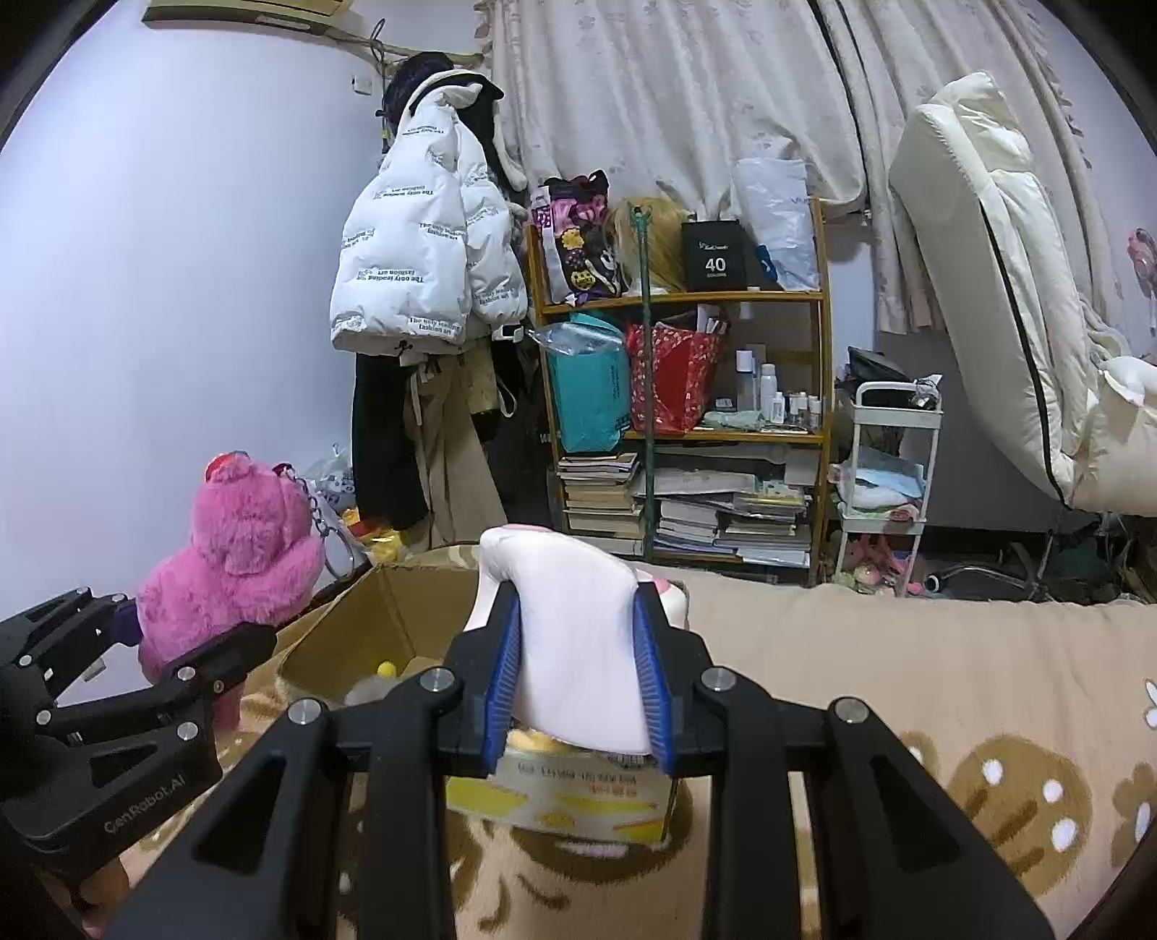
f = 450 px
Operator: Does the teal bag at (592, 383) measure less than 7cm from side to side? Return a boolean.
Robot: false
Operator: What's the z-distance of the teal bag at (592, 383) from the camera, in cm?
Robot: The teal bag at (592, 383) has a depth from the camera of 100.9cm.
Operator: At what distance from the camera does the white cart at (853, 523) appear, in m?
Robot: Relative to the camera, the white cart at (853, 523) sits at a depth of 0.797m.
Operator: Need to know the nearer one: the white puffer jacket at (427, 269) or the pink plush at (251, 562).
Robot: When the white puffer jacket at (427, 269) and the pink plush at (251, 562) are compared by distance to the camera, the closer is the pink plush.
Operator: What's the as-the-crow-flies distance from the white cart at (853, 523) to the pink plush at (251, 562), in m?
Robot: The Euclidean distance from the white cart at (853, 523) to the pink plush at (251, 562) measures 0.966m.
